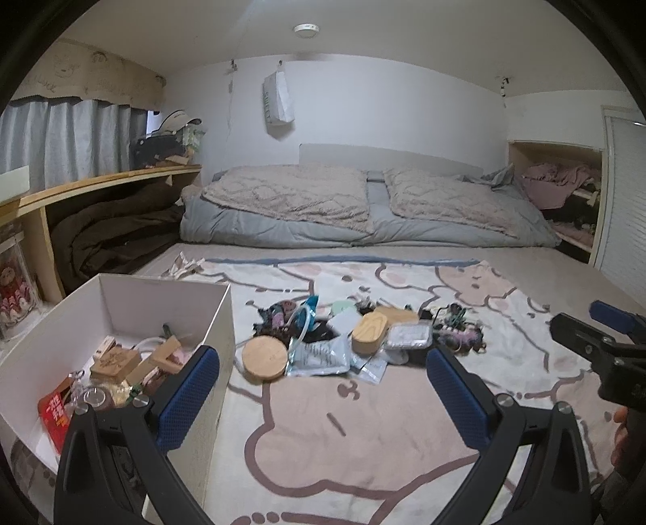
What's the range from the camera to the spot at [414, 474], in mm? Just the number.
179

how far is the spot at [195, 432] from the spot at [412, 93] in real life
Give it in mm. Just the number.
1597

Where along the depth axis is the spot at [492, 126], counting from the camera, in mm? Just the number.
1103

